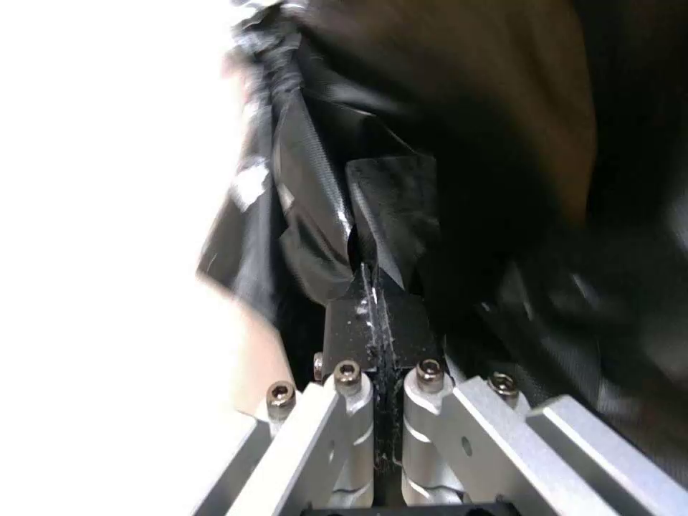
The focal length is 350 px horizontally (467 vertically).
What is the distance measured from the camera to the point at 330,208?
12.2cm

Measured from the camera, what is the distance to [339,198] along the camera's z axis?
0.122 meters

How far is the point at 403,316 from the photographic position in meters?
0.092
